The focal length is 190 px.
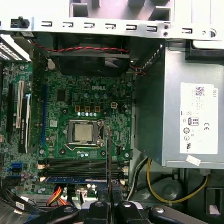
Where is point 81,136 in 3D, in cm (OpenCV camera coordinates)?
(-5.6, 4.5, 33.4)

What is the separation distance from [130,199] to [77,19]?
29.8cm

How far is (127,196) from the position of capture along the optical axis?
33.8 cm

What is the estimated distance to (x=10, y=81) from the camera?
1.085 feet

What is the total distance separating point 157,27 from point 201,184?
0.238 m

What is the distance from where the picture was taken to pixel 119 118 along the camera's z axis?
13.69 inches

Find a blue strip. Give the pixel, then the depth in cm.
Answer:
(75, 178), 32.1 cm

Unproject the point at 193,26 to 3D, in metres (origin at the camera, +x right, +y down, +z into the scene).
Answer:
(0.086, -0.091, 0.203)

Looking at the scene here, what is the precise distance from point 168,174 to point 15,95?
324 mm

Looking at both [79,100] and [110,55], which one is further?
[79,100]

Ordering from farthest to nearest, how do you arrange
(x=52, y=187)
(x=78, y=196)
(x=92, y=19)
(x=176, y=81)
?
(x=52, y=187) → (x=78, y=196) → (x=176, y=81) → (x=92, y=19)

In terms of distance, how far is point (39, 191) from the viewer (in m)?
0.325

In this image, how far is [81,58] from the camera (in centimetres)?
22.6

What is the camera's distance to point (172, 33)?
20.1 centimetres

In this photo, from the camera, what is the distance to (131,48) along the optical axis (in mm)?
238

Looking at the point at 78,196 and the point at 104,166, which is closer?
the point at 78,196

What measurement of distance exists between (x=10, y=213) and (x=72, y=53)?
0.913 feet

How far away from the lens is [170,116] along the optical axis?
211 millimetres
